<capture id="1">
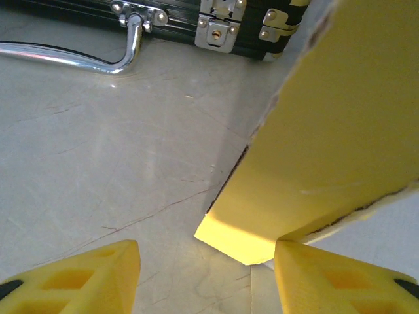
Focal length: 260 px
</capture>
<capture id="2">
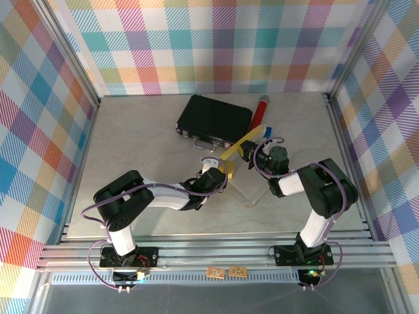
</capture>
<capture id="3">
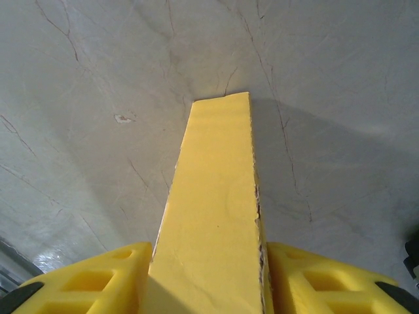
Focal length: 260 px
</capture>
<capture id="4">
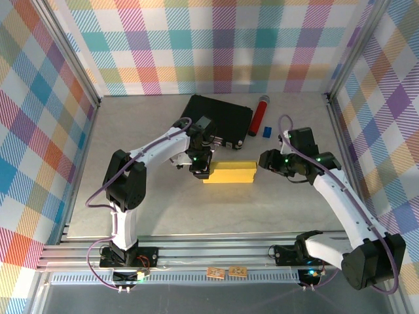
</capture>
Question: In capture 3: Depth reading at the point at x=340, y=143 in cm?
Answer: 15.3

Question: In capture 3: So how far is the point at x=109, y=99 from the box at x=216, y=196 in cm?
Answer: 9.0

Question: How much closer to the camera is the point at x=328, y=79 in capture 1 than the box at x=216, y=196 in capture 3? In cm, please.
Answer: 3.7

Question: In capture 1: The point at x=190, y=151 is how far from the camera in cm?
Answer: 15.4

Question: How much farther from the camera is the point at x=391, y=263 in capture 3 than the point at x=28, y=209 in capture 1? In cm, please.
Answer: 11.9

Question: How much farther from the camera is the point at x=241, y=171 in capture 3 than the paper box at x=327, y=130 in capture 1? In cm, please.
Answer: 3.5

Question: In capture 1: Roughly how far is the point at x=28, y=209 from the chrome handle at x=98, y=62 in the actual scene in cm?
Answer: 9.6

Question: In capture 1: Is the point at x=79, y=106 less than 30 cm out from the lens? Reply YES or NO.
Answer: YES

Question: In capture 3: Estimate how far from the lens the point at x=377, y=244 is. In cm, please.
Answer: 22.2

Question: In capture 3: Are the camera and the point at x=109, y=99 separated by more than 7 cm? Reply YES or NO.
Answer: YES

